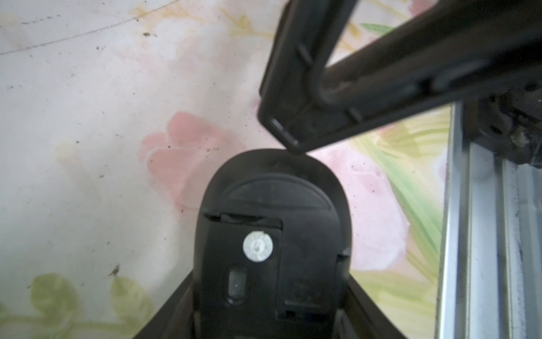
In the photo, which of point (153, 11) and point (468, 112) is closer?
point (153, 11)

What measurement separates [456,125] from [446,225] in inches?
3.37

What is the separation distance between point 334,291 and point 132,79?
157 mm

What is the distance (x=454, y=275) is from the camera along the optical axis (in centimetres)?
12.5

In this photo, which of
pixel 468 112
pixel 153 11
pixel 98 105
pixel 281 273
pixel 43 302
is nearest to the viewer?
pixel 281 273

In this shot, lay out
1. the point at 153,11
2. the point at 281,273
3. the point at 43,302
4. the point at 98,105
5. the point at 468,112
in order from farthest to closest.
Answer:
the point at 468,112
the point at 153,11
the point at 98,105
the point at 43,302
the point at 281,273

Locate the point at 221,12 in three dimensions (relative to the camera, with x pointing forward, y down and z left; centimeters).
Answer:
(15.4, -11.5, 3.7)

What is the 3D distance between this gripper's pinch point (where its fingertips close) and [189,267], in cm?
4.1

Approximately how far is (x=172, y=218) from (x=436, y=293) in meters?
0.166

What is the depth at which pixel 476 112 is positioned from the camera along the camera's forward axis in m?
0.159

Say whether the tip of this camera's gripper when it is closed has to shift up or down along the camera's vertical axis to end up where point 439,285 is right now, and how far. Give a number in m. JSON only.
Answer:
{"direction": "down", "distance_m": 0.021}

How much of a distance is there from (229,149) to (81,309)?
0.101 metres

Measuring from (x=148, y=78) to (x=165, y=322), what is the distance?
129 millimetres

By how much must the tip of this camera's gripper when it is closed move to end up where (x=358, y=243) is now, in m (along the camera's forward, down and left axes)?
(0.024, -0.004, -0.057)

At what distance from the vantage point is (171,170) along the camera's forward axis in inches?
4.43

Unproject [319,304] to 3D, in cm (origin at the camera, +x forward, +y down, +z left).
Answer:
(6.7, 4.6, -1.8)

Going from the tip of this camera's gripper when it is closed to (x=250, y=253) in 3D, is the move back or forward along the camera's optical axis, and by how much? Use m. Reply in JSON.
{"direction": "back", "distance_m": 0.030}

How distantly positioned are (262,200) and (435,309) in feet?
0.452

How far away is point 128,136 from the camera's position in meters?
0.114

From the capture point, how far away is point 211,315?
68 millimetres

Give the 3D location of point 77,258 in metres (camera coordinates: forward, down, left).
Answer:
(0.093, 0.043, 0.093)

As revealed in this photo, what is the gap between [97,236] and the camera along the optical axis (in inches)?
3.83

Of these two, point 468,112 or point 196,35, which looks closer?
point 196,35

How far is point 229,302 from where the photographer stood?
6.7 centimetres

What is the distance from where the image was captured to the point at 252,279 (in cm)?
6.6

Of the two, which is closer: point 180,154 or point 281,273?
point 281,273

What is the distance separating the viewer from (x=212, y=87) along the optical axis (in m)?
0.133
